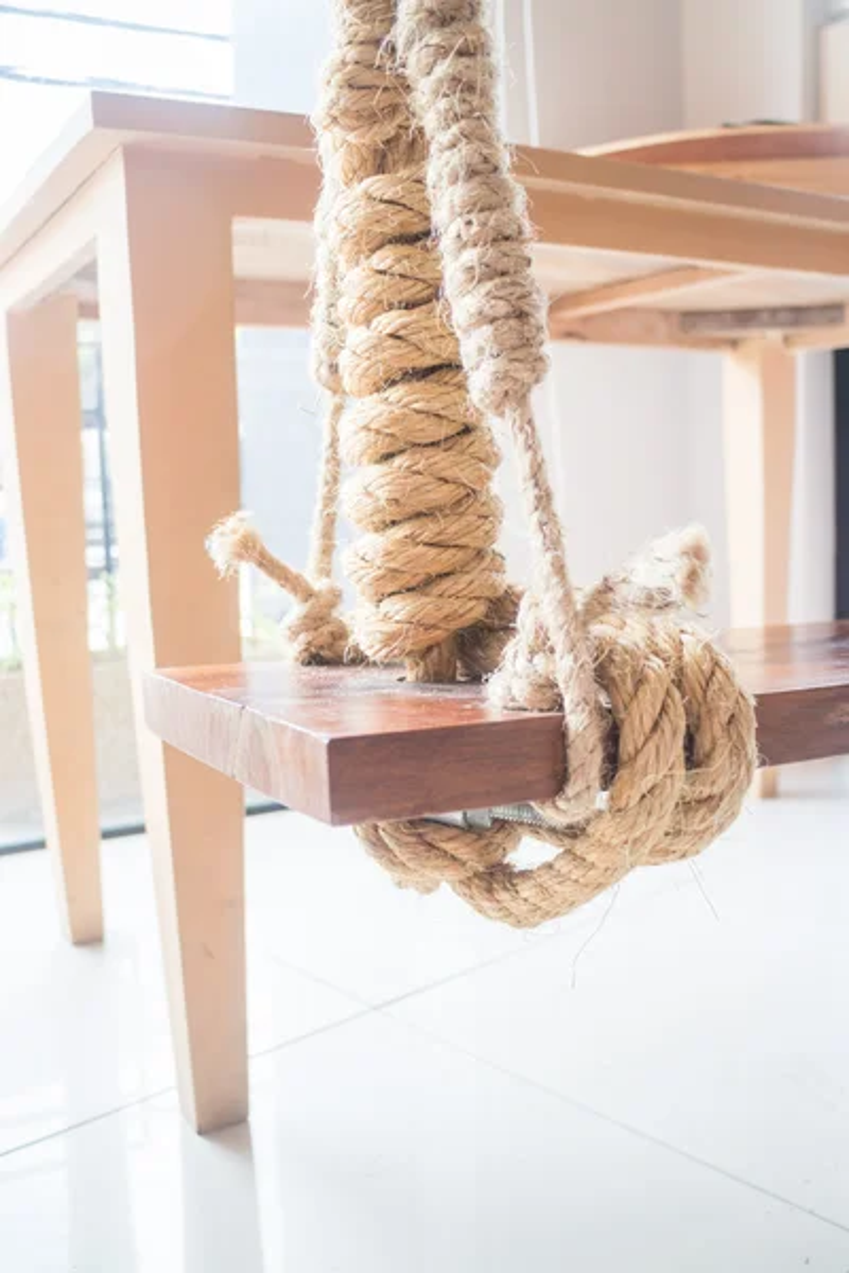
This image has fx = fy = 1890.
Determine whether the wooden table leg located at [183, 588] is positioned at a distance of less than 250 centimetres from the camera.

Yes

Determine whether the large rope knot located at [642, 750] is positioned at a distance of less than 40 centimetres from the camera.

No

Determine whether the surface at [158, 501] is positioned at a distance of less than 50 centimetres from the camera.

No

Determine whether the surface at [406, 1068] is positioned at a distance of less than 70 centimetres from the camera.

No

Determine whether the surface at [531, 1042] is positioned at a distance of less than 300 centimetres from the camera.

Yes

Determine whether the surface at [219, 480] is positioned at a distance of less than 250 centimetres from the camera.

Yes

